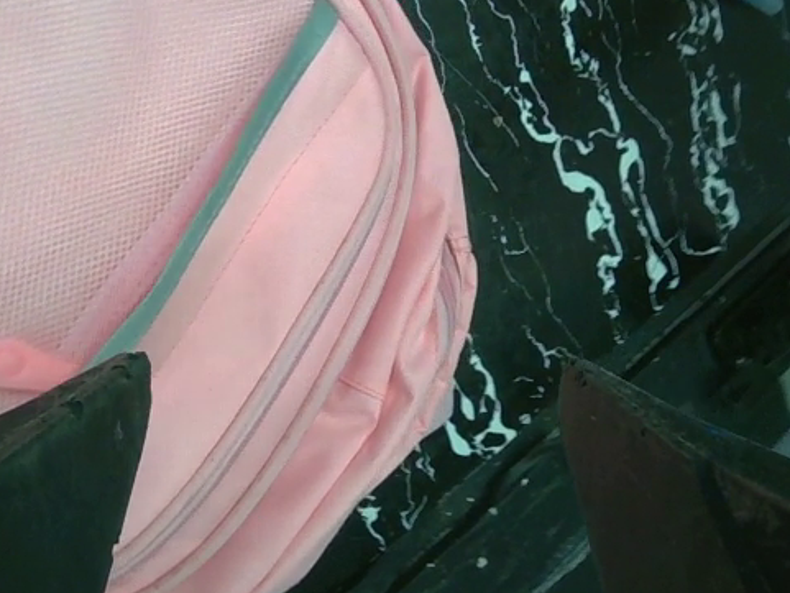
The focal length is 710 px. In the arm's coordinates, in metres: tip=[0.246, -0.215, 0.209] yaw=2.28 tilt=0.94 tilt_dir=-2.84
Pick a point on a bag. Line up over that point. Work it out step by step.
Bag: at (102, 155)
Spot straight below the gripper: (222, 331)
Error right in the picture ≈ -0.036 m
Error up in the picture ≈ 0.055 m
Picture right, in the arm's axes = (cos(yaw), sin(yaw)) = (cos(2.28), sin(2.28)) = (-0.651, 0.759)
Picture up, in the arm's axes = (-sin(yaw), cos(yaw)) = (-0.759, -0.651)
Move = error right × picture right + error up × picture up = -0.036 × (-0.651, 0.759) + 0.055 × (-0.759, -0.651) = (-0.018, -0.063) m
Target = tip + move = (0.246, -0.215) + (-0.018, -0.063) = (0.228, -0.278) m
Length of the move = √((-0.018)² + (-0.063)²) = 0.066 m
Lined up already (within 0.02 m)? 0.066 ≥ 0.02, so no
